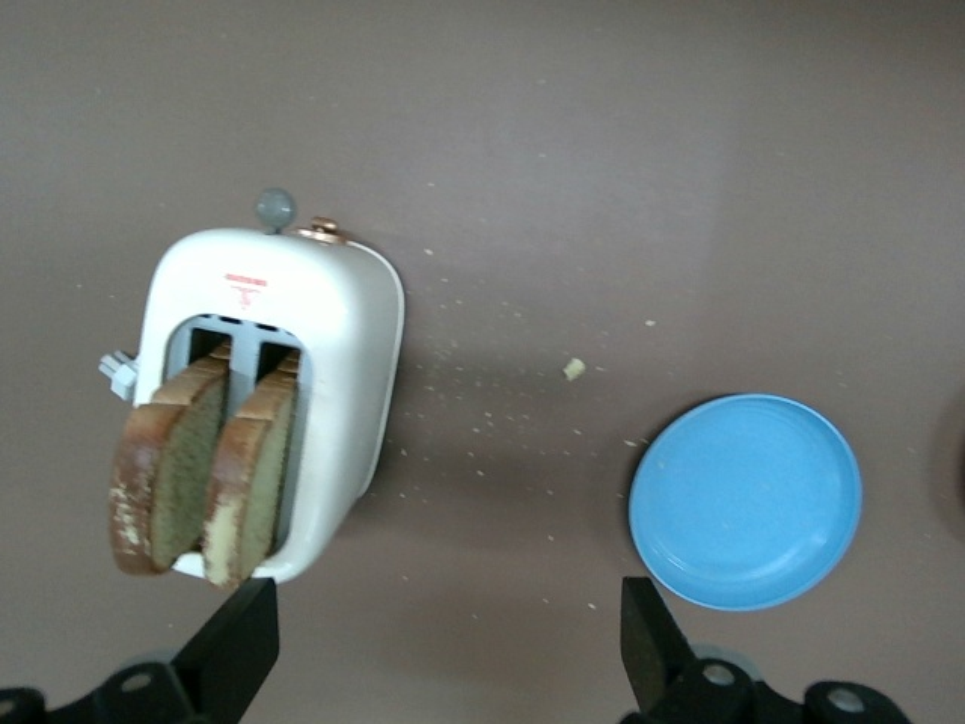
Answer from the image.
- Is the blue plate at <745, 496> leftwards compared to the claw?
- no
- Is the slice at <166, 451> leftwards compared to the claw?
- yes
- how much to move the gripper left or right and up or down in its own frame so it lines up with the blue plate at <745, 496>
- Move the gripper 24.1 cm right and 8.3 cm down.
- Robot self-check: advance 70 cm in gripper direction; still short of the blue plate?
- no
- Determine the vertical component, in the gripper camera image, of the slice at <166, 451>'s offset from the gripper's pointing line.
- Moving 1.0 cm up aligns it.
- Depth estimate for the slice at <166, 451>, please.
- Close to 29.0 cm.
